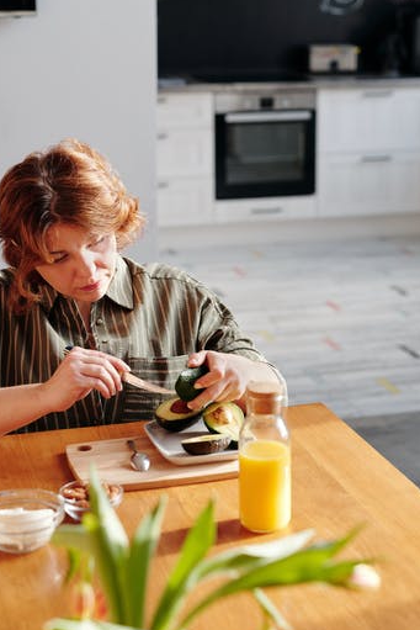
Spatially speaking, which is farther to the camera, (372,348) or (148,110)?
(372,348)

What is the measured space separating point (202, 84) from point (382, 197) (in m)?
1.30

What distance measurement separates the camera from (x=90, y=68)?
3.69 metres

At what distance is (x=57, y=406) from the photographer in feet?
6.30

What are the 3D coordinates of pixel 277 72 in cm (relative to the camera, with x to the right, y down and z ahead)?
(41, -146, 723)

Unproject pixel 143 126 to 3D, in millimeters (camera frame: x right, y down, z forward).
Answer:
(-208, -590, 3777)

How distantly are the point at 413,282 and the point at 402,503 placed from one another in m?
4.34

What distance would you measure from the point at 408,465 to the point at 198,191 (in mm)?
3237

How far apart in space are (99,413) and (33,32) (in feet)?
5.90

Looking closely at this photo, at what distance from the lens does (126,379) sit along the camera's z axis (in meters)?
1.98

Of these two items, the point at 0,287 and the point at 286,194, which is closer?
the point at 0,287

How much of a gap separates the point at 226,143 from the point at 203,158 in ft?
0.48

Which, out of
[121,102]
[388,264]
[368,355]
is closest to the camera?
[121,102]

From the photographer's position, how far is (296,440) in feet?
6.64

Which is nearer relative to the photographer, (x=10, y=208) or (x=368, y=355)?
(x=10, y=208)

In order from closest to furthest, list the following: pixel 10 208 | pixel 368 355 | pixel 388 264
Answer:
pixel 10 208 → pixel 368 355 → pixel 388 264

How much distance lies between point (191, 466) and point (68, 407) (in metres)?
0.25

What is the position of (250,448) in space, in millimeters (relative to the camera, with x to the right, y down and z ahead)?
(57, 186, 1686)

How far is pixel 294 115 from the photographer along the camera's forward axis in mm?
6672

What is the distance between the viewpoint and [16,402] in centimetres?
195

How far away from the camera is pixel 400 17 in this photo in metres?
7.22

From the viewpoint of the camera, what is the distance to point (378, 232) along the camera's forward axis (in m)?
7.12

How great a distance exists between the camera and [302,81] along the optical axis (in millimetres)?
6653
